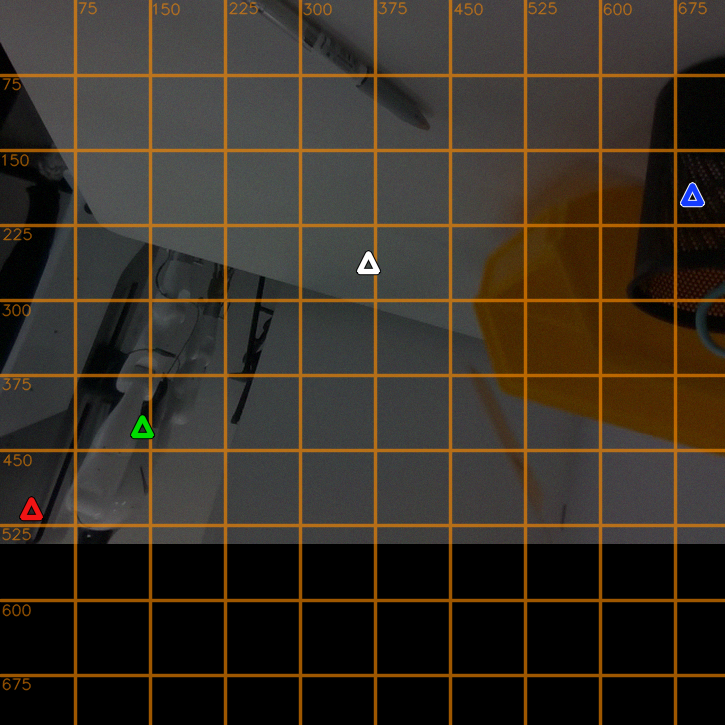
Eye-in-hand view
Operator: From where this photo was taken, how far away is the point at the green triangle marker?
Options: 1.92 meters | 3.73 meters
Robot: 1.92 meters
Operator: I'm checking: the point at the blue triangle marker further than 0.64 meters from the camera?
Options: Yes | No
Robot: No
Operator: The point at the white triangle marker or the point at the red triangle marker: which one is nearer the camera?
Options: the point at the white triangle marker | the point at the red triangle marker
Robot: the point at the white triangle marker
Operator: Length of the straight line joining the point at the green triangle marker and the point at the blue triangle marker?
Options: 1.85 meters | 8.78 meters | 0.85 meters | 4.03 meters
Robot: 1.85 meters
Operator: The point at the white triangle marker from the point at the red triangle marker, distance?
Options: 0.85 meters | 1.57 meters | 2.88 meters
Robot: 1.57 meters
